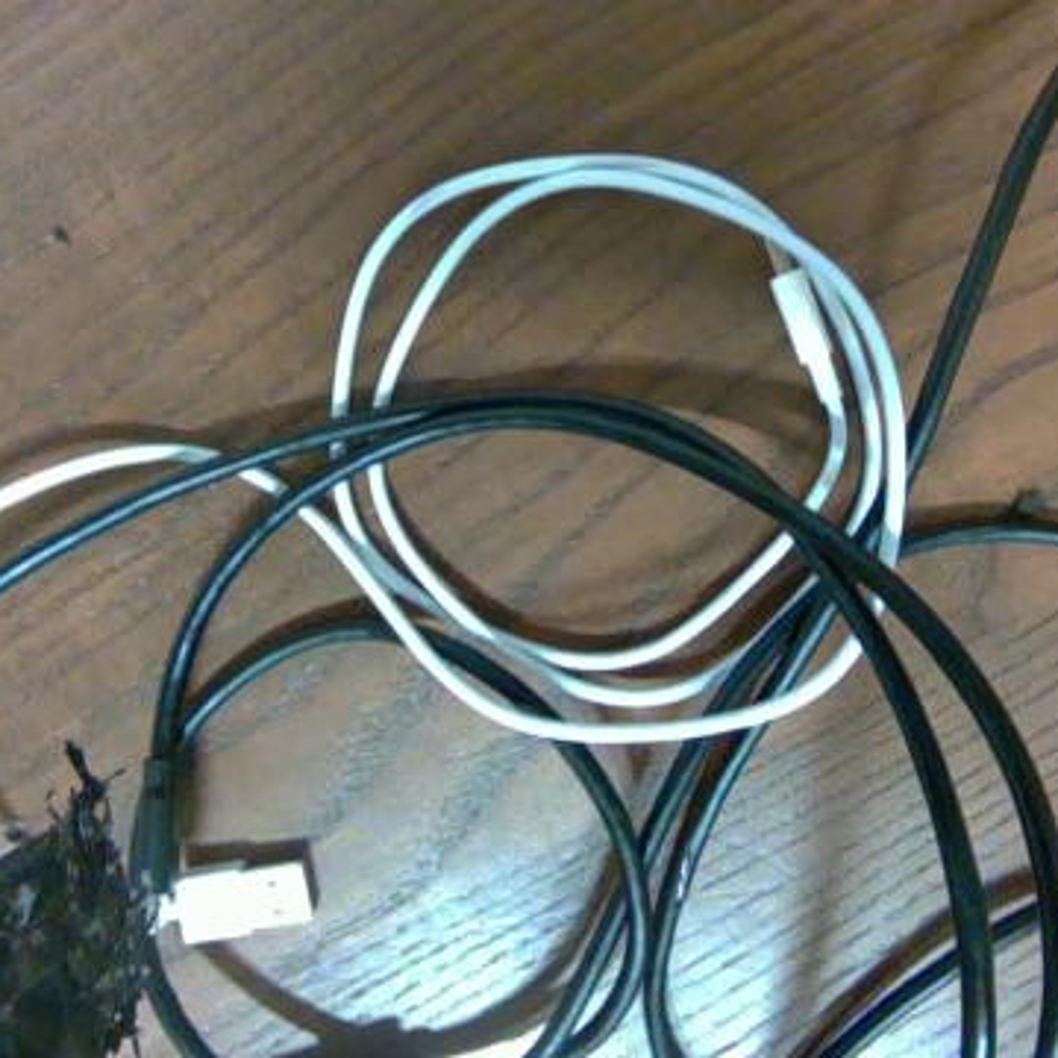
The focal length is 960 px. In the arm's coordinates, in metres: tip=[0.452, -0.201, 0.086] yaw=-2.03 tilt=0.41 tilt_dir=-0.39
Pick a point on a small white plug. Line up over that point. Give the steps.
Small white plug: at (227, 900)
Spot straight below the gripper: (592, 693)
Error right in the image ≈ -0.074 m
Error up in the image ≈ -0.044 m
Image right, in the arm's axes = (cos(yaw), sin(yaw)) = (cos(-2.03), sin(-2.03)) = (-0.443, -0.896)
Image up, in the arm's axes = (-sin(yaw), cos(yaw)) = (0.896, -0.443)
Move = error right × image right + error up × image up = -0.074 × (-0.443, -0.896) + (-0.044) × (0.896, -0.443) = (-0.007, 0.086) m
Target = tip + move = (0.452, -0.201) + (-0.007, 0.086) = (0.445, -0.115) m
Length of the move = √((-0.007)² + 0.086²) = 0.086 m
Lined up already (within 0.02 m)? 0.086 ≥ 0.02, so no
